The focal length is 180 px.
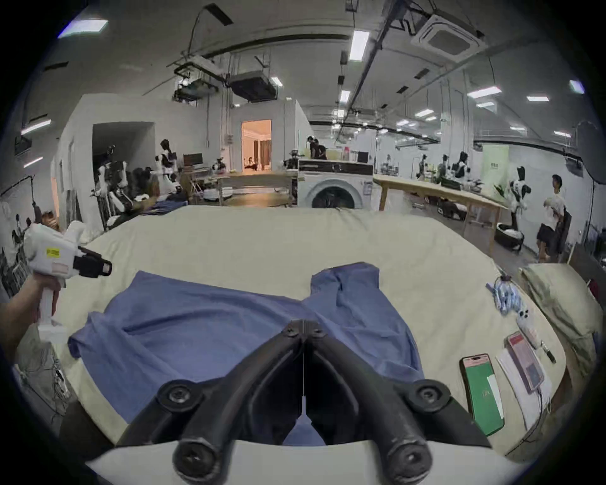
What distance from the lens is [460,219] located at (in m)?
2.933

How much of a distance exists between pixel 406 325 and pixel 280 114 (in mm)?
6687

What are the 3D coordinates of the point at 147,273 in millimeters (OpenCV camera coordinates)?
(-439, 87, 379)

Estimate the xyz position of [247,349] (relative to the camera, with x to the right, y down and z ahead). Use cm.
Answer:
(-8.4, 16.2, 23.3)

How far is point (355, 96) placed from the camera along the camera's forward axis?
5.290 meters

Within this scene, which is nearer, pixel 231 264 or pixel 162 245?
pixel 231 264

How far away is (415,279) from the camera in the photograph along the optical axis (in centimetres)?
39.7

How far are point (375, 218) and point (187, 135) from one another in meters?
6.137

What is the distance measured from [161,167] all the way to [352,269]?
4.102 metres

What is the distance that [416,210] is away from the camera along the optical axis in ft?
11.786

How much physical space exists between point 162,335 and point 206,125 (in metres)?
6.808

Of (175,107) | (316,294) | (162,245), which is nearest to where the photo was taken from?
(316,294)

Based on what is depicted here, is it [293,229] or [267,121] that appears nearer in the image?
[293,229]

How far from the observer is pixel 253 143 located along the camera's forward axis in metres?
5.746

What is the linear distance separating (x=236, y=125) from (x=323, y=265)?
690.8 centimetres

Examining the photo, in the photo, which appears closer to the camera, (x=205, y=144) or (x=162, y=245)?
(x=162, y=245)

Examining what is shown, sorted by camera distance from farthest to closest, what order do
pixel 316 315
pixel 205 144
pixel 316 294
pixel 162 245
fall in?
pixel 205 144, pixel 162 245, pixel 316 294, pixel 316 315

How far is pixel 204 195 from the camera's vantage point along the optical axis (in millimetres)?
3612

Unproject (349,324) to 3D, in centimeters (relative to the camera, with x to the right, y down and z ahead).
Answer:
(8.1, 14.2, 28.4)

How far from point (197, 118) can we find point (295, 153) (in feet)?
15.456

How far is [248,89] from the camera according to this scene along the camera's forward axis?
12.613 feet

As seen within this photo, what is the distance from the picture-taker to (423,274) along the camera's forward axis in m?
0.418

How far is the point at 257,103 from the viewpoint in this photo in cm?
492.0
